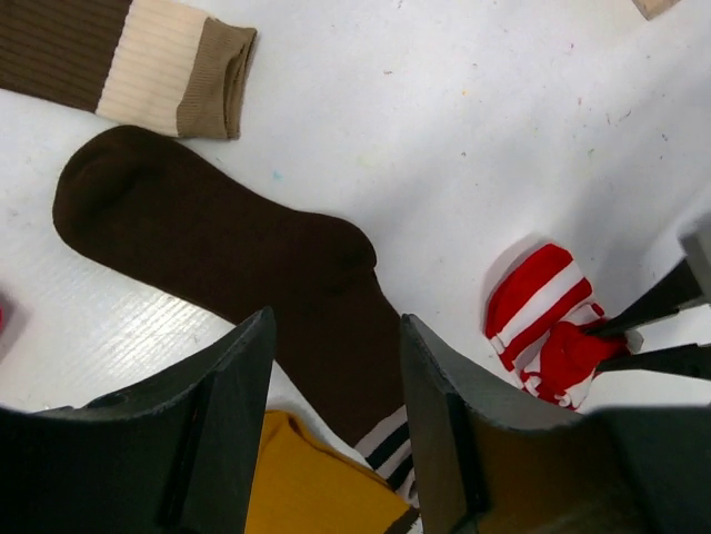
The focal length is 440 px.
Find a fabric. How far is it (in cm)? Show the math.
Location: (541, 308)
Edge pixels: (512, 273), (588, 387)
Size in pixels = √((588 - 512)² + (387 - 273)²) = 137 px
Real size ≈ 8.7 cm
Distance from the camera = focal length × real size / size in pixels = 440 × 8.7 / 137 = 27.9 cm
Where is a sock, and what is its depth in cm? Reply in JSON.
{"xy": [157, 66], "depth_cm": 24.8}
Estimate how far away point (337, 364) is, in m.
0.27
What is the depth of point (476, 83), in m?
0.30
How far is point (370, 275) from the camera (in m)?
0.28
